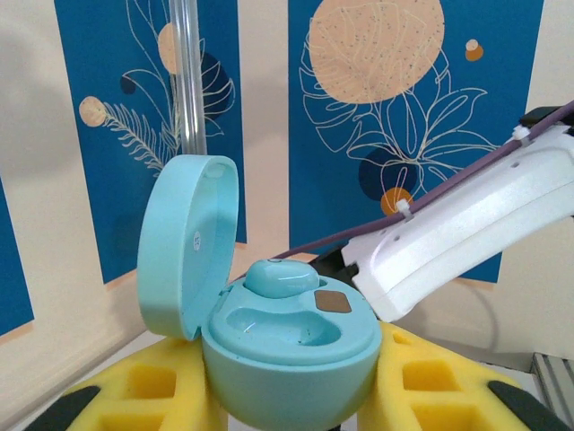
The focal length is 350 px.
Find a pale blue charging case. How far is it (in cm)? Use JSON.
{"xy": [306, 381], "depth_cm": 6.0}
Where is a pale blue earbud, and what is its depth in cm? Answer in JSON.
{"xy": [273, 278], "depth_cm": 8.9}
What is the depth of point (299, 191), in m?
0.76
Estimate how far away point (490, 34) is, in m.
0.56
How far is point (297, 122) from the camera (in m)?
0.73
